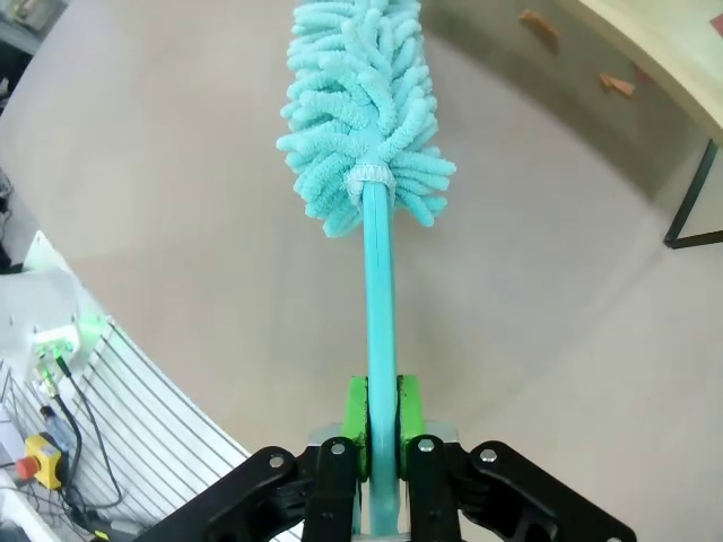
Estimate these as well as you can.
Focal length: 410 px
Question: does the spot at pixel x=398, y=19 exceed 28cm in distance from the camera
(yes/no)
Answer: No.

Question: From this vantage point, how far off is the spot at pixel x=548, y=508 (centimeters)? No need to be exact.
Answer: 8cm.

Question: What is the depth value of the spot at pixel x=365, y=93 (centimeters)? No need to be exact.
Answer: 14cm.

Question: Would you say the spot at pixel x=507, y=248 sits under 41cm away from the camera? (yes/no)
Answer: Yes.

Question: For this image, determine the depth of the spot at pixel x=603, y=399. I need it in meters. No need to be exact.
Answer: 0.31m.

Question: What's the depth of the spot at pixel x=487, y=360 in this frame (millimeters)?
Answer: 325mm.

